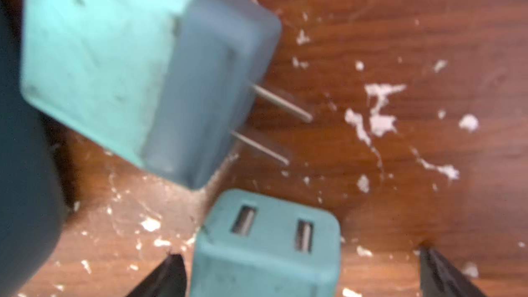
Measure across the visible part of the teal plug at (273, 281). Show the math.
True size ~ 3.9 cm
Edges: (192, 271), (335, 290)
Size in pixels = sqrt((335 - 192)**2 + (290 - 271)**2) = 144 px
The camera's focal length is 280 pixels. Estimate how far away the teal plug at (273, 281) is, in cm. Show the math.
Depth = focal length * true size / size in pixels = 280 * 3.9 / 144 = 7.6 cm
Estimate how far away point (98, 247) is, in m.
0.117
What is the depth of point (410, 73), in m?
0.077
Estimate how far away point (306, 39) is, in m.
0.078
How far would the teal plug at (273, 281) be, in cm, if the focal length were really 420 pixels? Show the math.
Depth = focal length * true size / size in pixels = 420 * 3.9 / 144 = 11.4 cm
